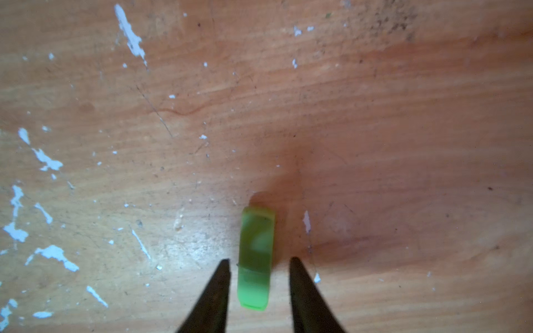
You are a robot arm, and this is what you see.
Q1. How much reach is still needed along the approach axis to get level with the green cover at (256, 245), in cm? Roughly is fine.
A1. 1 centimeter

